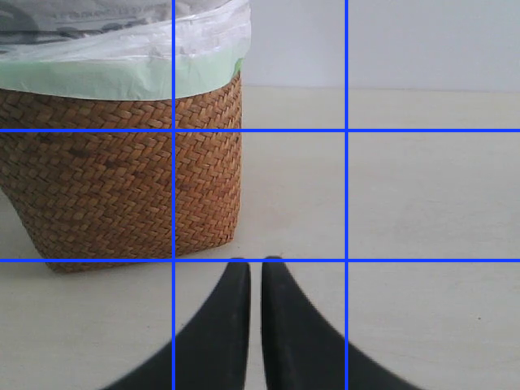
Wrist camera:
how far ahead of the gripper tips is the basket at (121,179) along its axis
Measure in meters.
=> 0.159
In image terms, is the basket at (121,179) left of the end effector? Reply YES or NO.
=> YES.
